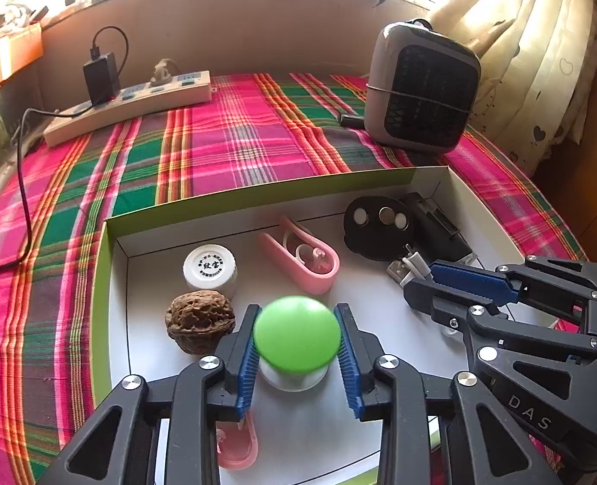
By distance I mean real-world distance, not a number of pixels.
Pixel 456,47 and pixel 109,384 are 34 cm apart.
Pixel 307,260 and pixel 346,178 are 6 cm apart.
Pixel 258,407 and pixel 446,395 are 8 cm apart.
